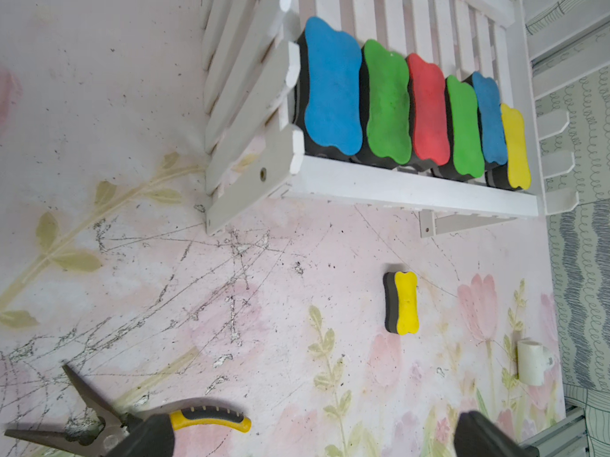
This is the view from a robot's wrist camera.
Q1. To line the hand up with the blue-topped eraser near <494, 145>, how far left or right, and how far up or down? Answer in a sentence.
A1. 5.8 in right and 2.2 in up should do it.

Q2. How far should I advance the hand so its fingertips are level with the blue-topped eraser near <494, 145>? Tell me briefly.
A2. 7.7 in along the approach axis.

